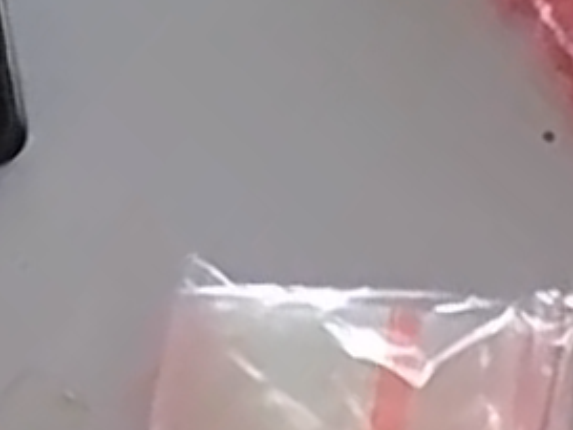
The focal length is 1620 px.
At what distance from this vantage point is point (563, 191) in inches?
19.56

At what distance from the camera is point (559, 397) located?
0.424m

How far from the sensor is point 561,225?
49.5 centimetres

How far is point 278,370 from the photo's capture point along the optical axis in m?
0.443

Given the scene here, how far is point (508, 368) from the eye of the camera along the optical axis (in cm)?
43.1

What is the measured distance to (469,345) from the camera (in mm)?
432

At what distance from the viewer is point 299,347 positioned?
443mm

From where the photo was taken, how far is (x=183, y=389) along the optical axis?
44.6 cm

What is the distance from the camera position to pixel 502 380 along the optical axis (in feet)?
1.413
